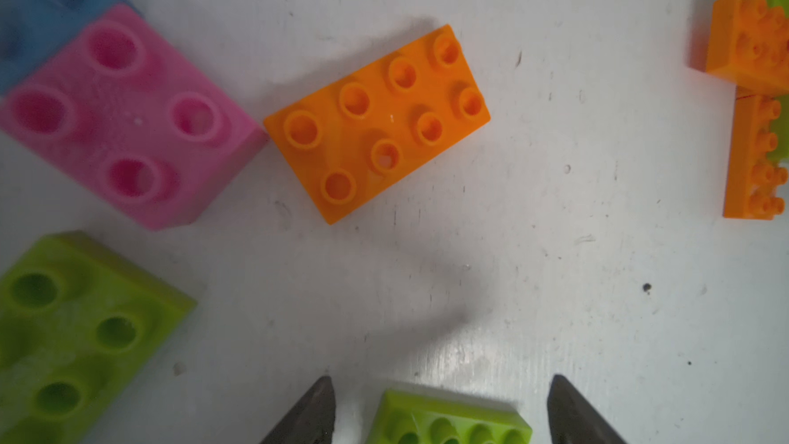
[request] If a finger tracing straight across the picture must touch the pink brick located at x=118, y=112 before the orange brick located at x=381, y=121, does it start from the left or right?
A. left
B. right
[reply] A
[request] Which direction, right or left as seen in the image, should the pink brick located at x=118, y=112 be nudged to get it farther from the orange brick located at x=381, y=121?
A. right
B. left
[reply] B
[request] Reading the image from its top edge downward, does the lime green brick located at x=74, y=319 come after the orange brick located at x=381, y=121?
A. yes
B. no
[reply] A
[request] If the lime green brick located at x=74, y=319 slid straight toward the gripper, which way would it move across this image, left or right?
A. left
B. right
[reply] B
